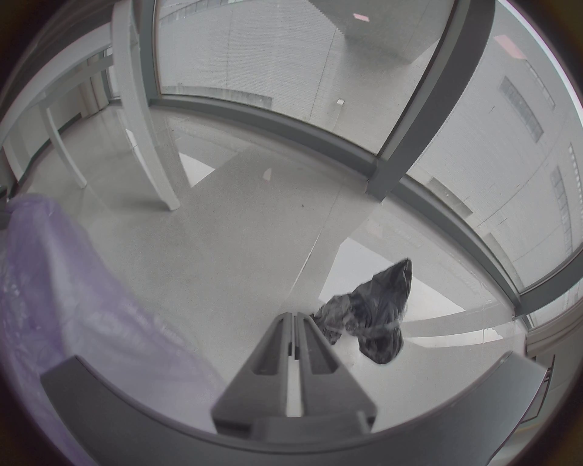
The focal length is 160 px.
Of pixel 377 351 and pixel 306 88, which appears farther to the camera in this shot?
pixel 306 88

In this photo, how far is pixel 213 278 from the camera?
263 mm

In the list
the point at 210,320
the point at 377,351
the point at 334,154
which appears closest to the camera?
the point at 377,351

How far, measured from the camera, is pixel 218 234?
0.308 meters

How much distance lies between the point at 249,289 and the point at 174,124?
79.6 cm

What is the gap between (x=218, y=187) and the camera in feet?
1.223

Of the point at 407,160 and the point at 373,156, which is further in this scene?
the point at 373,156

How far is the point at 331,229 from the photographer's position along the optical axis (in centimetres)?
36.6

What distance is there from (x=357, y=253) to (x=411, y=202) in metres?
0.356

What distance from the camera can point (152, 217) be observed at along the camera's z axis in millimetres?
296

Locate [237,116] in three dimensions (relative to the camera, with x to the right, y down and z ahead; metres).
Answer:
(-0.228, -0.502, 0.564)

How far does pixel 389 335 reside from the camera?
12.7cm

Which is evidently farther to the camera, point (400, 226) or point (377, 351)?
point (400, 226)

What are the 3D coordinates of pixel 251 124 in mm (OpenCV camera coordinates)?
(-164, -456, 574)

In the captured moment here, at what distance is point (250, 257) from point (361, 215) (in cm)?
31.0

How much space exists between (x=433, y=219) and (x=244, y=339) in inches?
27.64

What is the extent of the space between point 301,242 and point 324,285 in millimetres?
98

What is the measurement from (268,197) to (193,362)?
0.371 metres

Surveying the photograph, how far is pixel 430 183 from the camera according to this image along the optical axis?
445mm

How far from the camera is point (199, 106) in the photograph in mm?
580

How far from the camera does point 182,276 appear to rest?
0.823 feet

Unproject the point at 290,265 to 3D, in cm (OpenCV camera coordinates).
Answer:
(0.0, 6.3, 30.3)

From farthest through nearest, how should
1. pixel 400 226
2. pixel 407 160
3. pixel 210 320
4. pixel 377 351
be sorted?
pixel 400 226
pixel 407 160
pixel 210 320
pixel 377 351
